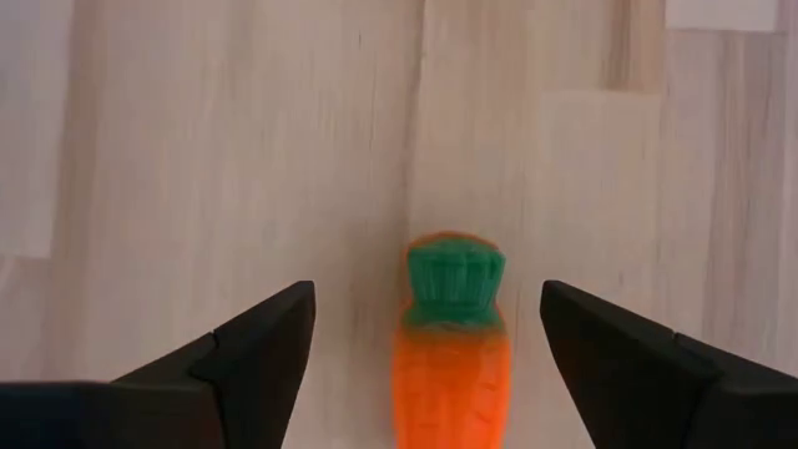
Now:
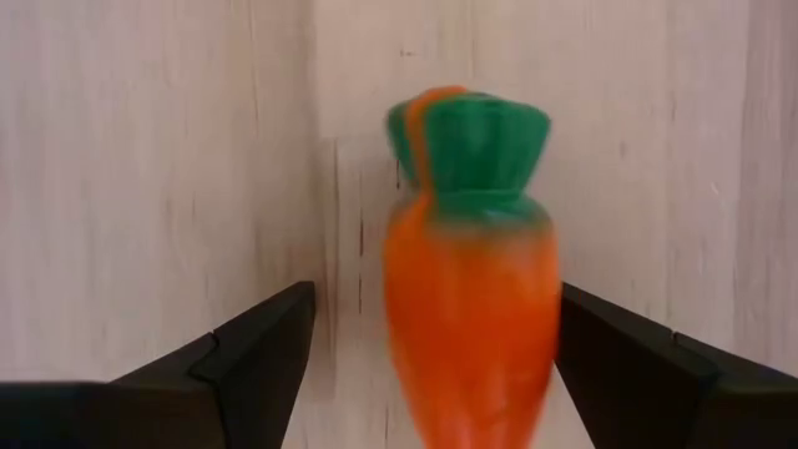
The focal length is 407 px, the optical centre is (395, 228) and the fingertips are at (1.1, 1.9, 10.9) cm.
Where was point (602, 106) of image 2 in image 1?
[609, 250]
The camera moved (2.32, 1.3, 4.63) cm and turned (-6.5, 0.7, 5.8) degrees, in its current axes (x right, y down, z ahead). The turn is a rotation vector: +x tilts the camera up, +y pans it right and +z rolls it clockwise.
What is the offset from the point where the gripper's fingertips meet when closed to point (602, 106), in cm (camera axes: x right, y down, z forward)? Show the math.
In image 1: (609, 250)
Lens distortion: small
Corrected for the turn = (609, 250) rotated by (6.5, -0.7, -5.8) degrees = (602, 182)
Parallax in y = 182 - 106 = 76 px
Pixels from centre = 182 - 228 = -46 px
Depth = (focal length * move down - pixels from centre * move ahead) / parallax = (407 * 1.3 - (-46) * 4.63) / 76 = (529.1 - (-212.98)) / 76 = 742.08 / 76 = 9.8 cm
Right of the camera = (x - centre x) * depth / focal length = (602 - 395) * 9.8 / 407 = 5.0 cm
Down from the camera = (y - centre y) * depth / focal length = (106 - 228) * 9.8 / 407 = -2.9 cm
From the fingertips = (right, down, depth) - fingertips = (5.0, -2.9, 9.8) - (1.1, 1.9, 10.9) = (3.9, -4.8, -1.1) cm
Between the fingers? no
